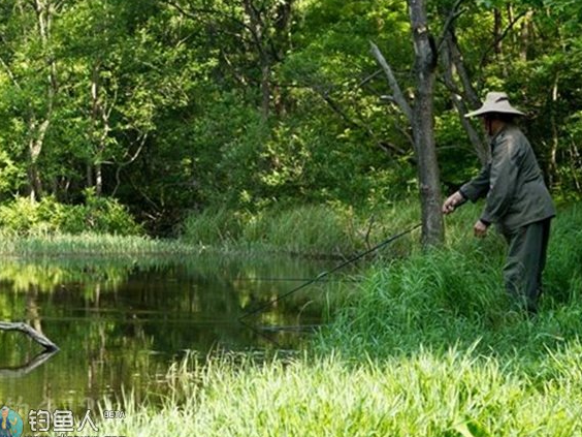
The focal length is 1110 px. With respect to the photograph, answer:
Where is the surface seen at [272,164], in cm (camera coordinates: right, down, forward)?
(-41, -123, 2530)

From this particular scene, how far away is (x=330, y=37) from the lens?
838 inches

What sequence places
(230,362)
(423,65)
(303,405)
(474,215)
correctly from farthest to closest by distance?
(474,215) → (423,65) → (230,362) → (303,405)

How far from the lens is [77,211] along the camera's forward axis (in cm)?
2800

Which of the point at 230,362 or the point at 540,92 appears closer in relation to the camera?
the point at 230,362

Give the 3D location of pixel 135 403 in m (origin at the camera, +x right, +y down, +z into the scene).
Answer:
(-0.99, 1.18, 7.05)

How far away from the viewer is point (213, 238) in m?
24.7

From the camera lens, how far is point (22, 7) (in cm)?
3080

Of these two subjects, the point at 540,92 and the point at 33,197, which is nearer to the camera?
the point at 540,92

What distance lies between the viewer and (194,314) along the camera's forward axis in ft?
40.2

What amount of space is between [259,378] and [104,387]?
6.22 ft

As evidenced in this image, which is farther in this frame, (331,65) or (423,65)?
(331,65)

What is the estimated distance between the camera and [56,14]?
96.4ft

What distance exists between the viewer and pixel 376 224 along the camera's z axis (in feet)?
65.5

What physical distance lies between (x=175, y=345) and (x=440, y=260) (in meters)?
2.57

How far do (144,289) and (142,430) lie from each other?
1026 centimetres

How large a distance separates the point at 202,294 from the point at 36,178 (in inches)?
646

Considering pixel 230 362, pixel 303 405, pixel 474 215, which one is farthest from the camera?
pixel 474 215

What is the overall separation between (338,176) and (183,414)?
56.8ft

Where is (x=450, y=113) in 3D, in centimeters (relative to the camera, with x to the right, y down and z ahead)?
(300, -198, 2080)

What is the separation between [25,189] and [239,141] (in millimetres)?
8183

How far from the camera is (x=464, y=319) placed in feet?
25.8

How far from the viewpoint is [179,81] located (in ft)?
94.4
